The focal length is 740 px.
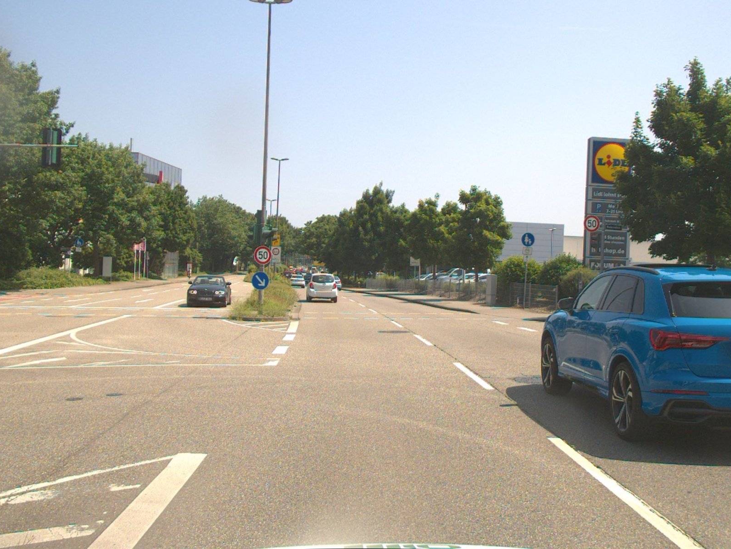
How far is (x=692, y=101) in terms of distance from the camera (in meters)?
26.5

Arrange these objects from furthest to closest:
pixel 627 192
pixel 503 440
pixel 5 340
pixel 627 192 > pixel 5 340 > pixel 503 440

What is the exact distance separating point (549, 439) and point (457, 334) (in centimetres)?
1163

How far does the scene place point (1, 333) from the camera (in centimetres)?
1740

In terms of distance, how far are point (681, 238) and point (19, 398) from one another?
75.5 ft

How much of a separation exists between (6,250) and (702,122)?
157 ft

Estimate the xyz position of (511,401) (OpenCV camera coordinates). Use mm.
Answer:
(1749, 1450, 8860)

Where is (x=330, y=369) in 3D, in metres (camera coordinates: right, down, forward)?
(-0.55, 1.42, 11.61)

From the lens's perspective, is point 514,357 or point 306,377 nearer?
point 306,377

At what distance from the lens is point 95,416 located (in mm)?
7933

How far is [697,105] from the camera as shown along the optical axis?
86.2ft

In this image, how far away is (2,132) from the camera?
150 ft

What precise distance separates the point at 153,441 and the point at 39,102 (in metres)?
51.2

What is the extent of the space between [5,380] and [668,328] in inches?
335

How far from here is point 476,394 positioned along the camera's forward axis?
30.6 ft

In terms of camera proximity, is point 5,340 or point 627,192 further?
point 627,192

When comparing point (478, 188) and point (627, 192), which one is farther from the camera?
point (478, 188)

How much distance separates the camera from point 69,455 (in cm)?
613

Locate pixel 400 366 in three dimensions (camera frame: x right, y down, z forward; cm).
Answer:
(58, 143, 1204)

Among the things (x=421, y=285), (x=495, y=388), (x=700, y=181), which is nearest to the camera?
(x=495, y=388)

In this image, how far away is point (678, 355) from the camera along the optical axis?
6.09 m

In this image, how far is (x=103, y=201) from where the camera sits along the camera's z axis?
61.8 m

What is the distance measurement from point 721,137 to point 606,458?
22605 millimetres
